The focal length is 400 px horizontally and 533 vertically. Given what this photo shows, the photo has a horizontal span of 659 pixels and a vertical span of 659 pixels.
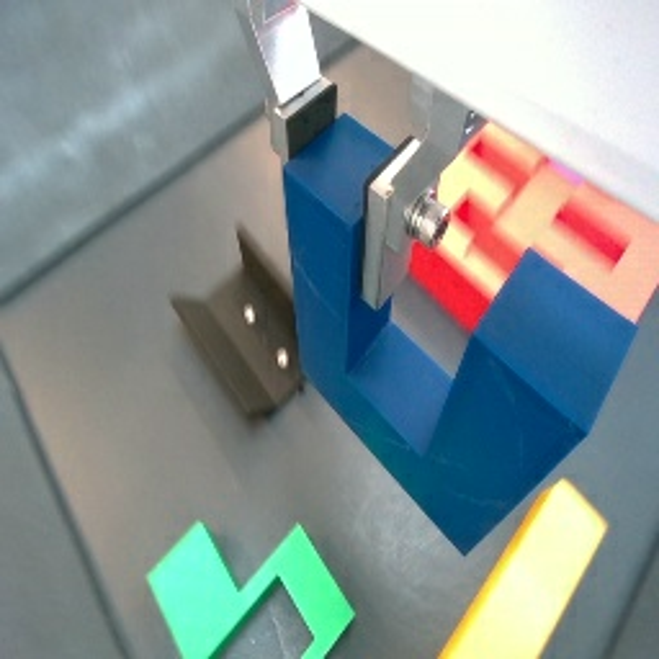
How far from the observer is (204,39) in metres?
0.495

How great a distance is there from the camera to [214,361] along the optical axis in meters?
0.344

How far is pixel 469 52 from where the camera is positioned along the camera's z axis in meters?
0.064

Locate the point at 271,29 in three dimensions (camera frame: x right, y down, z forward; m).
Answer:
(-0.014, -0.064, 0.113)

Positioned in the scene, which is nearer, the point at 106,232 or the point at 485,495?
the point at 485,495

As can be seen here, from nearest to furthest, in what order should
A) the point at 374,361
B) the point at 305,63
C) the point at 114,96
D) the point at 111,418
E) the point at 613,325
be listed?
the point at 613,325 < the point at 305,63 < the point at 374,361 < the point at 111,418 < the point at 114,96

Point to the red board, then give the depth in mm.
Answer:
(529, 181), 417 mm

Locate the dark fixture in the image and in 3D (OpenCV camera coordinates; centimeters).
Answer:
[245, 335], at (-7.4, 0.5, 39.0)

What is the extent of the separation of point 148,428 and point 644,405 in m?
0.451

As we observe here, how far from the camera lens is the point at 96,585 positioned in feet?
1.017

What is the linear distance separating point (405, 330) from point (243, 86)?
325mm

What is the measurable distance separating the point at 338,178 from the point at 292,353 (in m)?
0.265

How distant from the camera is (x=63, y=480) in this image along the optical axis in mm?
343

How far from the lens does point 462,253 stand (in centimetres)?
36.7

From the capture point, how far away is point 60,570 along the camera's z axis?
0.969ft

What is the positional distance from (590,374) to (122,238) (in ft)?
1.533

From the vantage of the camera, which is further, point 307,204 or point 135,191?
point 135,191

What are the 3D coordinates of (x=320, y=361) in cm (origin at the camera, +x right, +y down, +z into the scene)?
(-0.1, 1.1, 18.6)

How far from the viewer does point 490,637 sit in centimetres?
26.0
